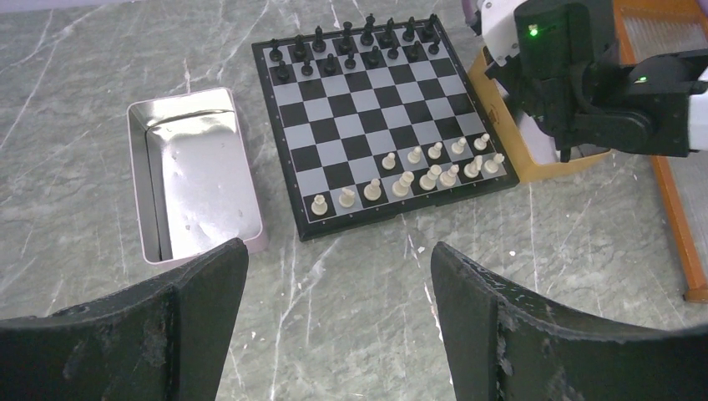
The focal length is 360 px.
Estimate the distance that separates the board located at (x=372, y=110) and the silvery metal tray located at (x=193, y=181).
23.8 centimetres.

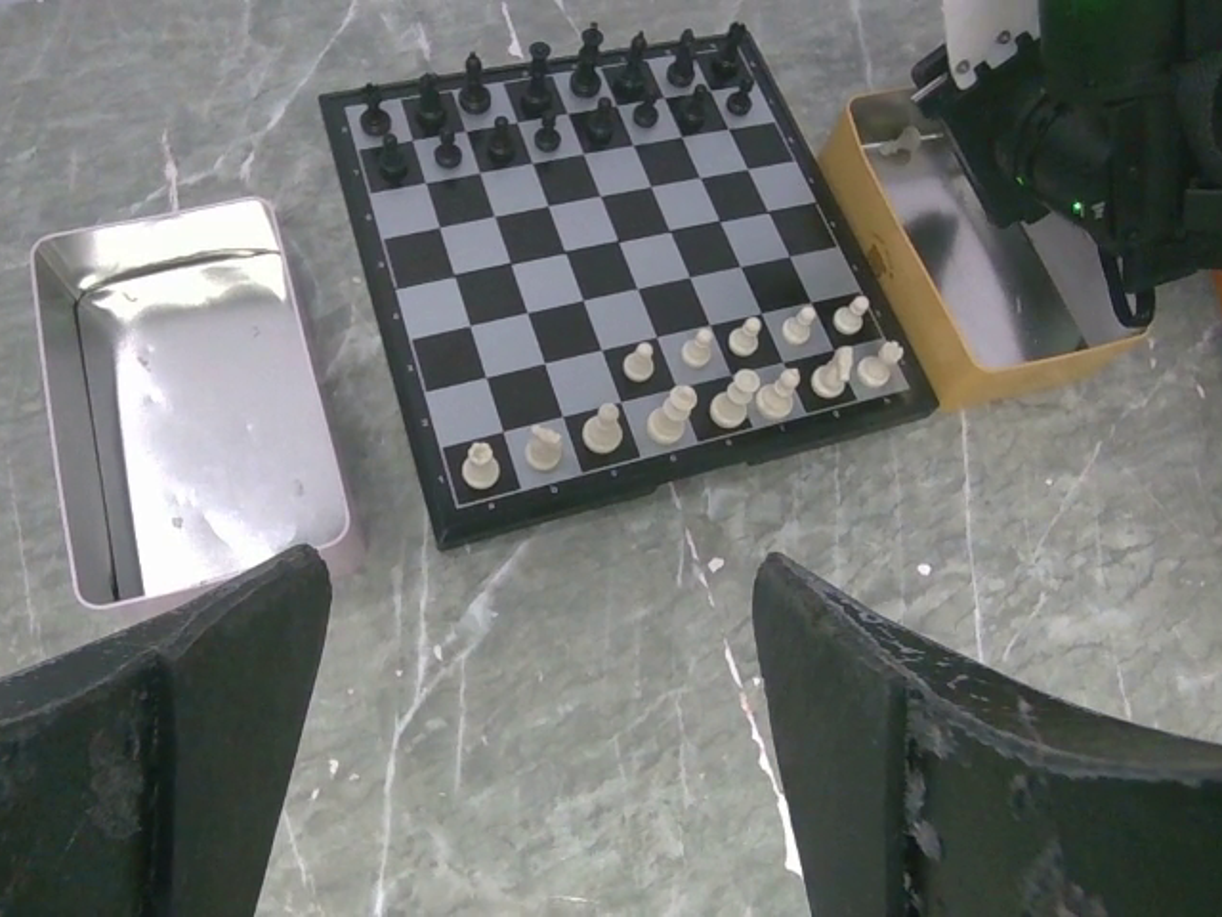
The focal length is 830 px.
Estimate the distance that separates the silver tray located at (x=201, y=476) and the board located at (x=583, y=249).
23.5 centimetres.

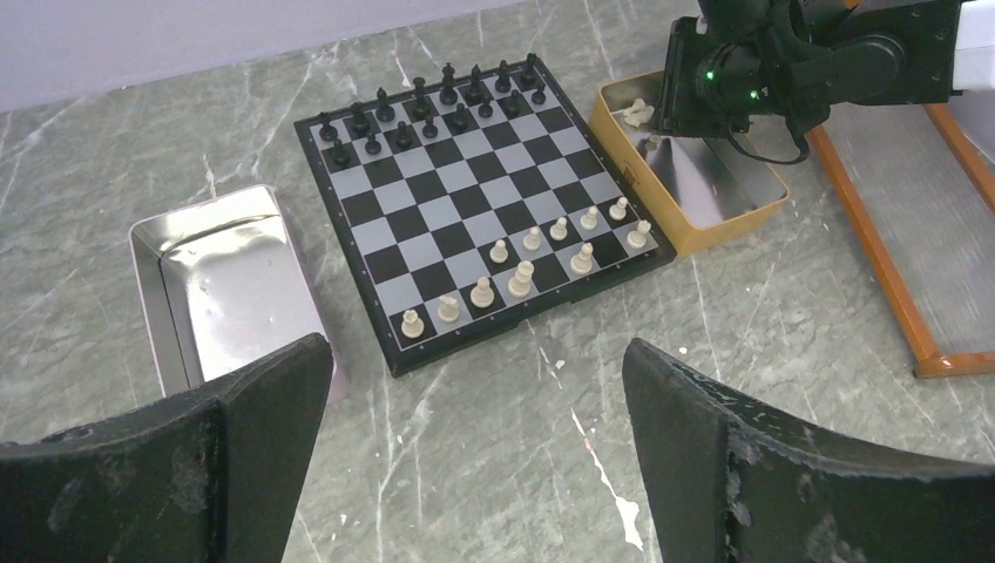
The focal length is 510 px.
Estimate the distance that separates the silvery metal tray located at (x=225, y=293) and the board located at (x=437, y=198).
20.4 centimetres.

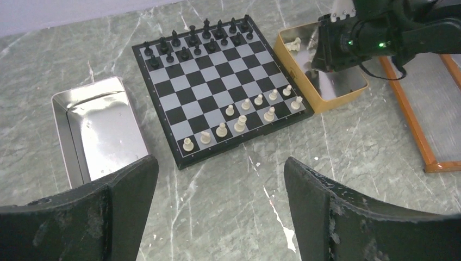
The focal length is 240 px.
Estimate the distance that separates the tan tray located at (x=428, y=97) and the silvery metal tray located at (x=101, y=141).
68.8 centimetres.

